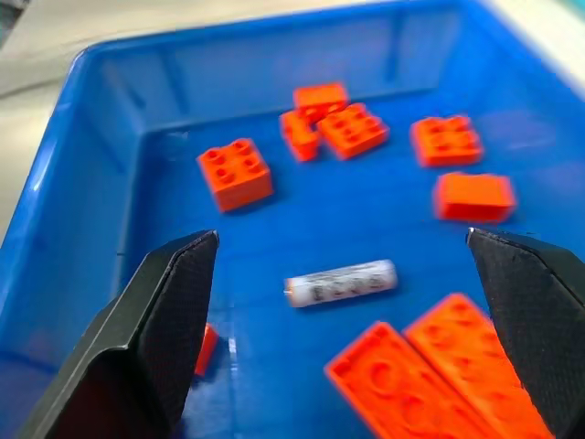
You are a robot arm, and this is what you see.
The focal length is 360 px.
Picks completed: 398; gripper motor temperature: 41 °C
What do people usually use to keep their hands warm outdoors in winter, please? Gloves or mittens
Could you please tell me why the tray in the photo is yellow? The tray is actually blue, not yellow.
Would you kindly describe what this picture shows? Several orange-red toy bricks and a small pale cylinder lie in a blue plastic tray, with two dark gripper fingers reaching in from the sides.
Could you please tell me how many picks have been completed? 398 picks
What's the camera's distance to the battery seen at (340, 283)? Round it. 6 in
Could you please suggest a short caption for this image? A dark gripper reaches over scattered toy bricks in a plastic tray.
